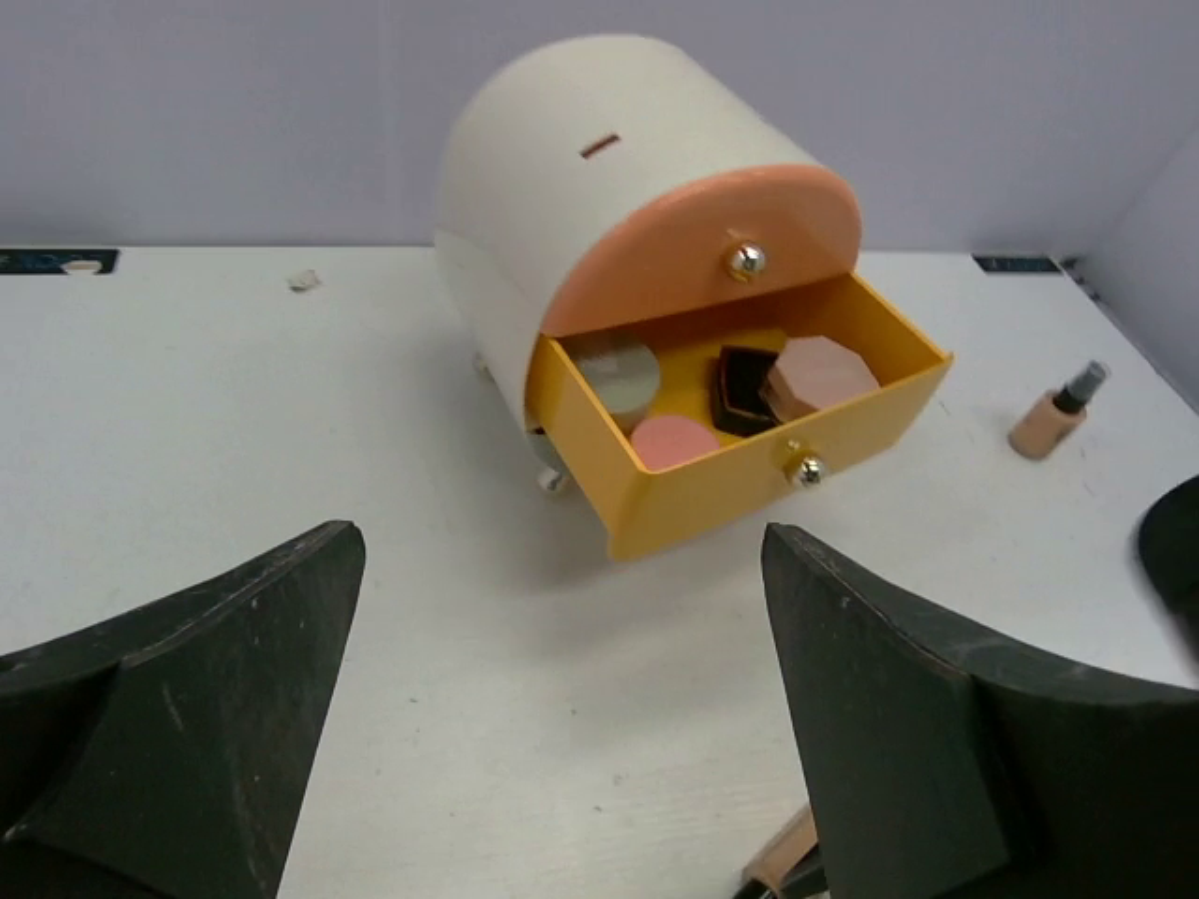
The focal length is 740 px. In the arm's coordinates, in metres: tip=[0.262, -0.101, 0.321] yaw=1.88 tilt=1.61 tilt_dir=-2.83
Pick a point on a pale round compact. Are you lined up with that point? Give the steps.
Pale round compact: at (619, 368)
Spot straight below the gripper: (475, 881)
Offset right in the image ≈ 0.052 m
Offset up in the image ≈ 0.249 m
Image right, in the arm's axes = (cos(yaw), sin(yaw)) = (cos(1.88), sin(1.88)) = (-0.304, 0.953)
Image up, in the arm's axes = (-sin(yaw), cos(yaw)) = (-0.953, -0.304)
Move = offset right × image right + offset up × image up = 0.052 × (-0.304, 0.953) + 0.249 × (-0.953, -0.304) = (-0.253, -0.026) m
New position = tip + move = (0.262, -0.101) + (-0.253, -0.026) = (0.009, -0.127) m
Length of the move = √((-0.253)² + (-0.026)²) = 0.254 m
Lined up (within 0.02 m)? 0.254 ≥ 0.02, so no
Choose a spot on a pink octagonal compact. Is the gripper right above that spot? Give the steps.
Pink octagonal compact: at (819, 375)
Spot straight below the gripper: (475, 881)
Offset right in the image ≈ 0.170 m
Offset up in the image ≈ 0.242 m
Image right, in the arm's axes = (cos(yaw), sin(yaw)) = (cos(1.88), sin(1.88)) = (-0.304, 0.953)
Image up, in the arm's axes = (-sin(yaw), cos(yaw)) = (-0.953, -0.304)
Move = offset right × image right + offset up × image up = 0.170 × (-0.304, 0.953) + 0.242 × (-0.953, -0.304) = (-0.282, 0.088) m
New position = tip + move = (0.262, -0.101) + (-0.282, 0.088) = (-0.020, -0.013) m
Length of the move = √((-0.282)² + 0.088²) = 0.295 m
Lined up (within 0.02 m)? 0.295 ≥ 0.02, so no
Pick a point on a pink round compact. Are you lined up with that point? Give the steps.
Pink round compact: at (675, 441)
Spot straight below the gripper: (475, 881)
Offset right in the image ≈ 0.087 m
Offset up in the image ≈ 0.206 m
Image right, in the arm's axes = (cos(yaw), sin(yaw)) = (cos(1.88), sin(1.88)) = (-0.304, 0.953)
Image up, in the arm's axes = (-sin(yaw), cos(yaw)) = (-0.953, -0.304)
Move = offset right × image right + offset up × image up = 0.087 × (-0.304, 0.953) + 0.206 × (-0.953, -0.304) = (-0.223, 0.020) m
New position = tip + move = (0.262, -0.101) + (-0.223, 0.020) = (0.039, -0.081) m
Length of the move = √((-0.223)² + 0.020²) = 0.224 m
Lined up (within 0.02 m)? 0.224 ≥ 0.02, so no
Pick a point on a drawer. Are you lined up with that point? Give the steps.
Drawer: at (705, 493)
Spot straight below the gripper: (475, 881)
Offset right in the image ≈ 0.094 m
Offset up in the image ≈ 0.153 m
Image right, in the arm's axes = (cos(yaw), sin(yaw)) = (cos(1.88), sin(1.88)) = (-0.304, 0.953)
Image up, in the arm's axes = (-sin(yaw), cos(yaw)) = (-0.953, -0.304)
Move = offset right × image right + offset up × image up = 0.094 × (-0.304, 0.953) + 0.153 × (-0.953, -0.304) = (-0.174, 0.043) m
New position = tip + move = (0.262, -0.101) + (-0.174, 0.043) = (0.088, -0.058) m
Length of the move = √((-0.174)² + 0.043²) = 0.179 m
Lined up (within 0.02 m)? 0.179 ≥ 0.02, so no
